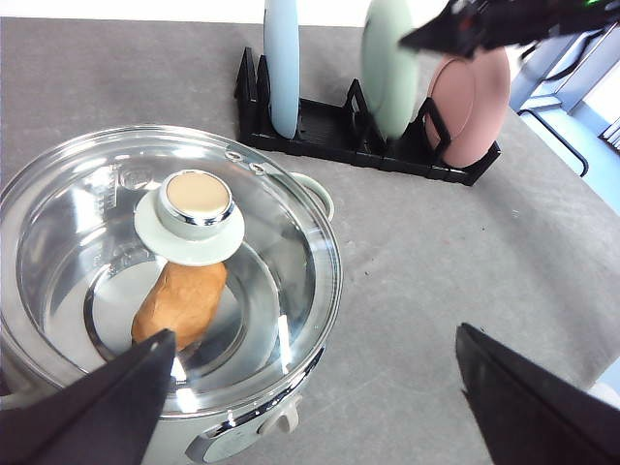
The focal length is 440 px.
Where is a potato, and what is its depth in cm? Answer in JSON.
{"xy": [181, 302], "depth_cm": 33.1}
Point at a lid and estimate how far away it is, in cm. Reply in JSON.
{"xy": [80, 271], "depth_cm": 37.3}
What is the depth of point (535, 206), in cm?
79.3
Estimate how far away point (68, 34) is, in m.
0.63
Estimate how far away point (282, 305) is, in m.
0.43
